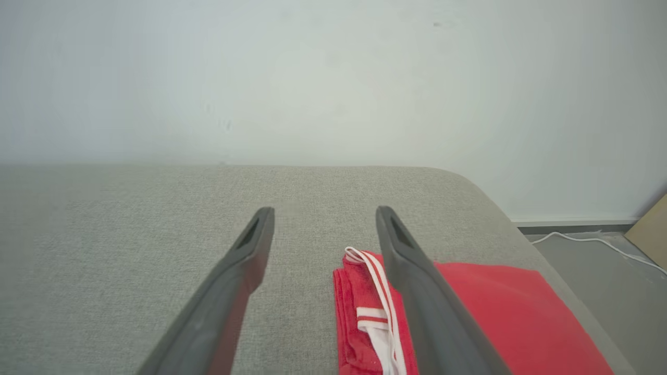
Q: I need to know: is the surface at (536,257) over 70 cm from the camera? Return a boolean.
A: false
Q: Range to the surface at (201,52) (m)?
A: 0.421 m
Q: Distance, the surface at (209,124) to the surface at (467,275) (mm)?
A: 490 mm
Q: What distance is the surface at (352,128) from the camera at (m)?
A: 0.526 m
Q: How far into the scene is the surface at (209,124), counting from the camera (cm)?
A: 49.4 cm
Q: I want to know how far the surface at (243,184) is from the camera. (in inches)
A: 13.4 in
